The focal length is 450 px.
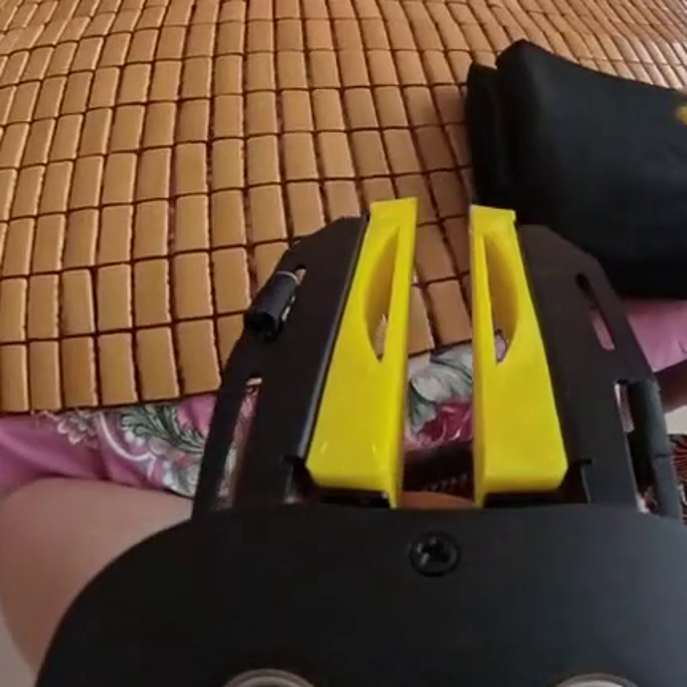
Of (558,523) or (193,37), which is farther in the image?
(193,37)

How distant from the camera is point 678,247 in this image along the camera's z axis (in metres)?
0.228

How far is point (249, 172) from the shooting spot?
0.845 ft

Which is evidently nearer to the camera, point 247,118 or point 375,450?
point 375,450

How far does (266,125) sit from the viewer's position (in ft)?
0.871

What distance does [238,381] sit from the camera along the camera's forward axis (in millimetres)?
85

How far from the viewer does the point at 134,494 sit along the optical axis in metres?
0.246

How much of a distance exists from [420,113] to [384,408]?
0.866 feet

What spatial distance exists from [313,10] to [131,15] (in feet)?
0.499

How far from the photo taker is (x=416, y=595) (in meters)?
0.053

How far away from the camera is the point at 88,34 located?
0.273 meters

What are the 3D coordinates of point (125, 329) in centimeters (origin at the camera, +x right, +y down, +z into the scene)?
(-11.7, -0.2, 23.5)

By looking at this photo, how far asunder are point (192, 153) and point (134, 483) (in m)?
0.195

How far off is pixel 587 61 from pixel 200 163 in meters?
0.347

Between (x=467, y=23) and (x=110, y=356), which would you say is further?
(x=467, y=23)

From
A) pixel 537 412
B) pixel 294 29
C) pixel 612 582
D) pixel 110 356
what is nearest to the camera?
pixel 612 582

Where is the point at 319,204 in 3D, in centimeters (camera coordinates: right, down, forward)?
(-1.6, -7.9, 25.7)

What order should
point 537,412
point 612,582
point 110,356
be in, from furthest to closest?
point 110,356, point 537,412, point 612,582

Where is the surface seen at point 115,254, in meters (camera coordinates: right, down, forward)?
(-0.131, -0.042, 0.243)

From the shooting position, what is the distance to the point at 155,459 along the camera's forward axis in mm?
244

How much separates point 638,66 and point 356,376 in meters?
0.457

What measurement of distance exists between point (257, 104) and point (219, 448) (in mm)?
258

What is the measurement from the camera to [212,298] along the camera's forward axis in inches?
9.51
